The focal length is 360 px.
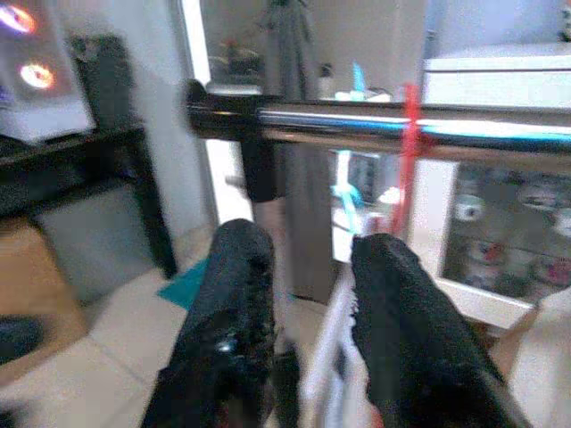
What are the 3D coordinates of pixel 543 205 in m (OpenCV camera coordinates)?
(0.424, -0.006, 0.581)

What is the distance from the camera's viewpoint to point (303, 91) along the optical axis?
90.6cm

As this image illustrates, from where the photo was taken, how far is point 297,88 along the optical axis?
908 millimetres

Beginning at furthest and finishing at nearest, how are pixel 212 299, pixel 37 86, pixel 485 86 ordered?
pixel 37 86, pixel 485 86, pixel 212 299

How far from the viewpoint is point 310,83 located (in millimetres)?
890

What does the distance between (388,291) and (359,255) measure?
0.022m

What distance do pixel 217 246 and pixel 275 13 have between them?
2.974 feet

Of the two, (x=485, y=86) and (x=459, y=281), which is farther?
(x=459, y=281)

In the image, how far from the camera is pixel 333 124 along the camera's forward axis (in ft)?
0.529

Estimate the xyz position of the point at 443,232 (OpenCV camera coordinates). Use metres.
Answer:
(0.264, 0.039, 0.593)

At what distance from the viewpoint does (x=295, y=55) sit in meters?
0.886

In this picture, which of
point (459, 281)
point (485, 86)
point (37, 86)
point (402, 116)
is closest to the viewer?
point (402, 116)

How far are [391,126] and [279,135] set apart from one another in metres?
0.053

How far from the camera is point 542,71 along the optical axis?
17.43 inches

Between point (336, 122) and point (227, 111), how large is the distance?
5.5 cm

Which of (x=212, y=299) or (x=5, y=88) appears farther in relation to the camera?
(x=5, y=88)

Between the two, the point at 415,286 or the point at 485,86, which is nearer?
the point at 415,286

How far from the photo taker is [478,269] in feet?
2.106

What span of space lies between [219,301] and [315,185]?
915 mm

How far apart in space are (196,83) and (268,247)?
128mm

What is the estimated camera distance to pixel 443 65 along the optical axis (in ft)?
1.655

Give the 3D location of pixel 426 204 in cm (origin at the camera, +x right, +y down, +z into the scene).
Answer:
(22.6, -0.7, 57.1)

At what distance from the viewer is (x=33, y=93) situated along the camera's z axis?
94.4cm
